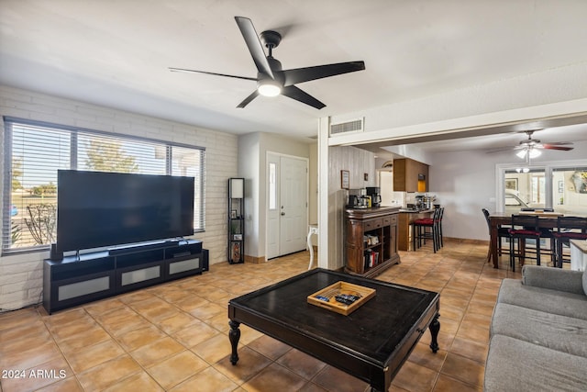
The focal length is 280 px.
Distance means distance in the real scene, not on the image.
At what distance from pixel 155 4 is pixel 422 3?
5.59 feet

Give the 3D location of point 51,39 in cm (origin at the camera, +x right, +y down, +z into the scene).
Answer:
(-189, -123, 216)

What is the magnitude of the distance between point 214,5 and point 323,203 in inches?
121

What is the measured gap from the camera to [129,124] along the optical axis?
411 cm

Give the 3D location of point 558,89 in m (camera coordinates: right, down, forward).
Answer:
(2.57, -1.03, 2.69)

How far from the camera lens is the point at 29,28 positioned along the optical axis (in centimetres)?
203

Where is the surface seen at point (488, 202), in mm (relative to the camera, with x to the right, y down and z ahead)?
(5076, 167, 7203)

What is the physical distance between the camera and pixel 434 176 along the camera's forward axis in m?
7.96

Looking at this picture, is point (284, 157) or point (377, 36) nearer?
point (377, 36)

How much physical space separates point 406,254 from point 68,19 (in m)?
6.27

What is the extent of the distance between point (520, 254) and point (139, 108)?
689 centimetres

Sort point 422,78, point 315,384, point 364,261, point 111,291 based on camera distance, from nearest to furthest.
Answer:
1. point 315,384
2. point 422,78
3. point 111,291
4. point 364,261

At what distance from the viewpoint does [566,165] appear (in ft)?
20.6

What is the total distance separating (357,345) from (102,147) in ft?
13.5

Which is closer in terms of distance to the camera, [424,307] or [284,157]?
[424,307]

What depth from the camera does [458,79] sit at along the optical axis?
2.92m

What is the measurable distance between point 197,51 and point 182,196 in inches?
99.7

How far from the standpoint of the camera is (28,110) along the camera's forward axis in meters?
3.27

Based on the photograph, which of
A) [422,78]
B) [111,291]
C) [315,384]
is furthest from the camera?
[111,291]

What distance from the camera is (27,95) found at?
326 centimetres

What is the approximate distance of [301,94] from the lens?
2.40m

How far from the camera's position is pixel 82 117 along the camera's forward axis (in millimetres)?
3668

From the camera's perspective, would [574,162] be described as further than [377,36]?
Yes
